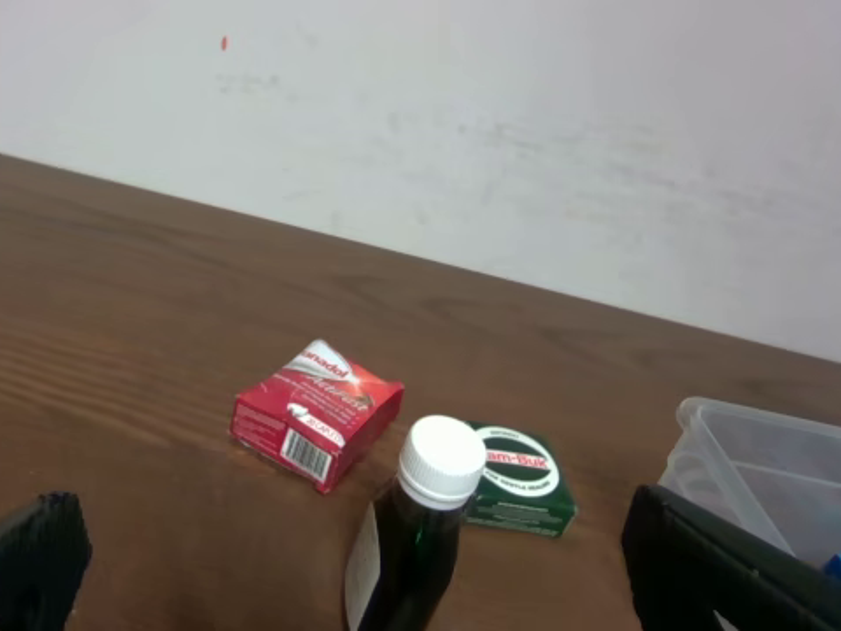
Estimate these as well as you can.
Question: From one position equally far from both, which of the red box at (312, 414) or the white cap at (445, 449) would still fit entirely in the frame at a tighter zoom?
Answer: the white cap

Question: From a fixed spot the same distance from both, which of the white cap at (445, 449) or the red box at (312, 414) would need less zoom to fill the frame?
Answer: the red box

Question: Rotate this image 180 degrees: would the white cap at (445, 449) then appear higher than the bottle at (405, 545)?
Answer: no

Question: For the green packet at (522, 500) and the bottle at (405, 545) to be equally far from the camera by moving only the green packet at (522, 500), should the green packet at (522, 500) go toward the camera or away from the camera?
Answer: toward the camera

